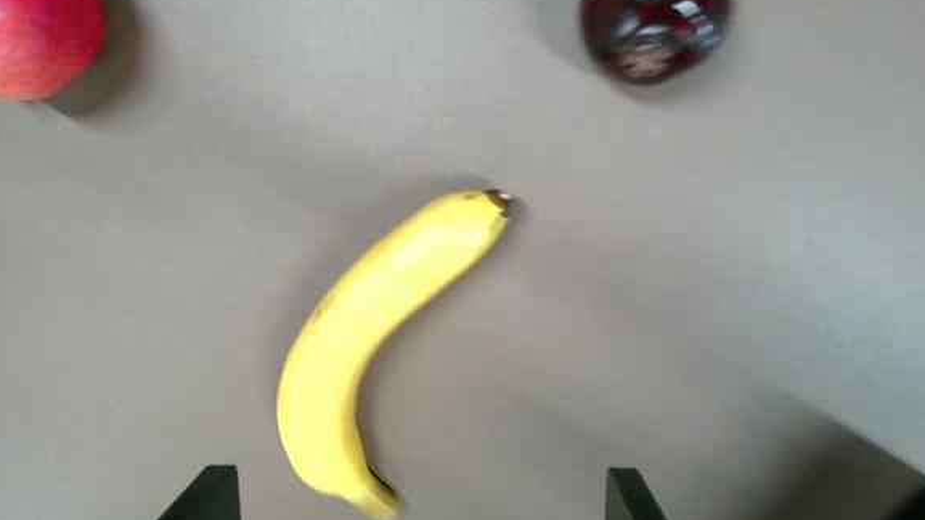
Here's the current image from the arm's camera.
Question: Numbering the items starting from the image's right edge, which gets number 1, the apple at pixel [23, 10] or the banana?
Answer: the banana

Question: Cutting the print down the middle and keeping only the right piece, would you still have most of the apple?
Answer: no

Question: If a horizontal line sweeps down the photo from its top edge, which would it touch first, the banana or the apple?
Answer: the apple

